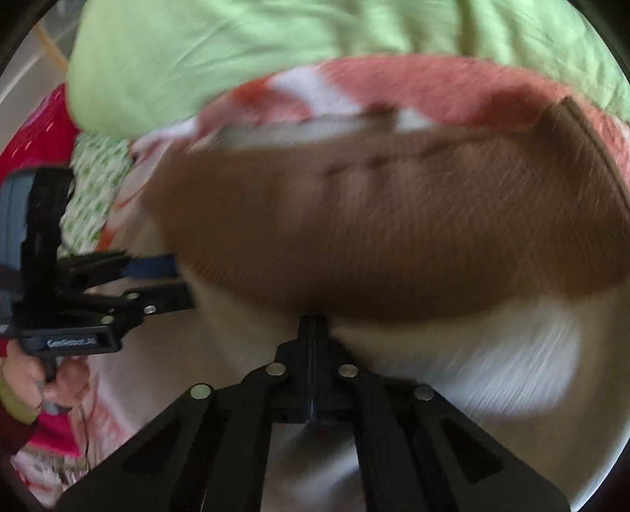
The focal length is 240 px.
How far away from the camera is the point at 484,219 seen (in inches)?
3.32

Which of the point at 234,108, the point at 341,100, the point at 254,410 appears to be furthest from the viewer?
the point at 234,108

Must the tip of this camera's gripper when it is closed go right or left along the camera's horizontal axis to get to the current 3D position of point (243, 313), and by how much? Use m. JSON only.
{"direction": "left", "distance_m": 0.036}

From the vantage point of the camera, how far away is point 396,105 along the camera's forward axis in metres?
0.134

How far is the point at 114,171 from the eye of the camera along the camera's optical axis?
1.368 feet

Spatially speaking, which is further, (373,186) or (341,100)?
(341,100)

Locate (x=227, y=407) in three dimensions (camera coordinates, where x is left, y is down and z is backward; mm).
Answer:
(26, 46, -63)

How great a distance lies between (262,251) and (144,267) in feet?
0.345

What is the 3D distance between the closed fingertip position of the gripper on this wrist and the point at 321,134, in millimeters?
135

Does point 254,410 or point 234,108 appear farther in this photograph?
point 234,108

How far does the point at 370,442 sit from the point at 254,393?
1.44 inches

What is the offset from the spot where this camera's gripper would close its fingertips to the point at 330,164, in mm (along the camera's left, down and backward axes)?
(-9, -91, -2)

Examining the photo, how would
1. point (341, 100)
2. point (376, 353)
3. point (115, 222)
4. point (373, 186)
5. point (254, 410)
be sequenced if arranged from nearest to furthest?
point (254, 410) < point (376, 353) < point (373, 186) < point (341, 100) < point (115, 222)

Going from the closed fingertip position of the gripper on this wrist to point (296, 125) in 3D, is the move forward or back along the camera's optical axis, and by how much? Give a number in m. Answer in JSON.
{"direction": "forward", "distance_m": 0.053}

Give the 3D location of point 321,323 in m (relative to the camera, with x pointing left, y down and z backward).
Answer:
(-0.004, 0.027, -0.101)

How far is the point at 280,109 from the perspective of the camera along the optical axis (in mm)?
189

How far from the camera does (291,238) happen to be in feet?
0.393

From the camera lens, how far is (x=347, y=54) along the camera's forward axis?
0.429 feet

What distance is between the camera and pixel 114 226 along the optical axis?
0.369 metres

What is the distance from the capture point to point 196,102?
0.244m

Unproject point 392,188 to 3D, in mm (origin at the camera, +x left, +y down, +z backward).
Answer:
(-39, -34, -108)

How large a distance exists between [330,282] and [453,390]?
0.226ft

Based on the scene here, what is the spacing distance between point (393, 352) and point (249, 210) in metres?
0.110

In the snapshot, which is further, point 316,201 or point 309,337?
point 316,201

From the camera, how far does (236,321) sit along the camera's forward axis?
120 mm

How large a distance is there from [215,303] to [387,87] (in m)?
0.178

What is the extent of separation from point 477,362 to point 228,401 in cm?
8.8
